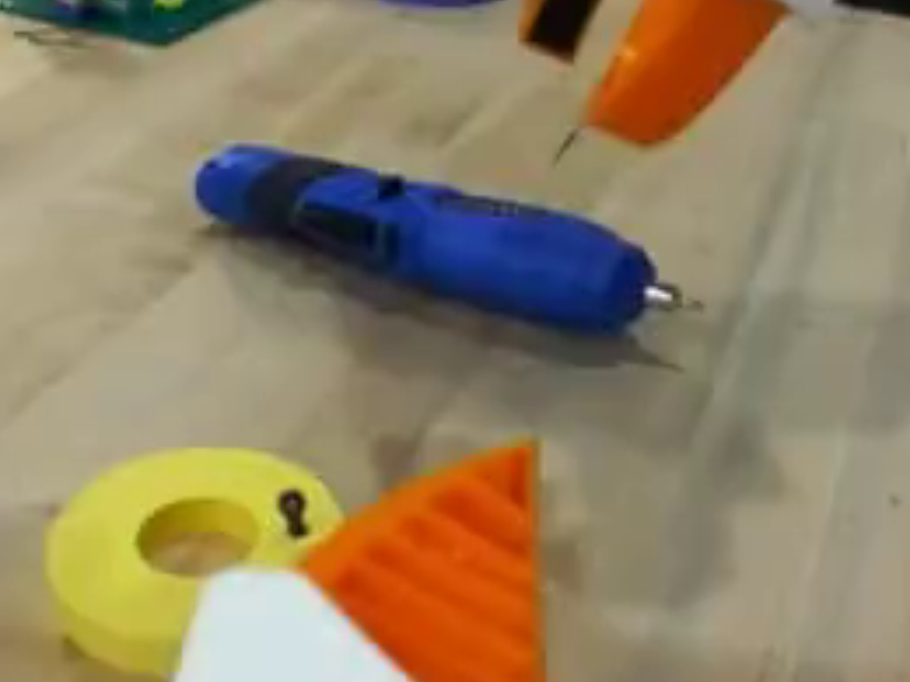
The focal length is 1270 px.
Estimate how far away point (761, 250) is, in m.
0.61
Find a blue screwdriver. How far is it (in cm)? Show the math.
Location: (519, 260)
Edge pixels: (199, 186), (683, 298)
Size in pixels = √((683 - 199)² + (298 - 186)²) = 497 px
Physical size ≈ 21.8 cm
Depth = focal length · physical size / size in pixels = 1270 · 21.8 / 497 = 55.7 cm
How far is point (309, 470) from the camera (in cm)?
44.8
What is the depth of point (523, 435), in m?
0.47
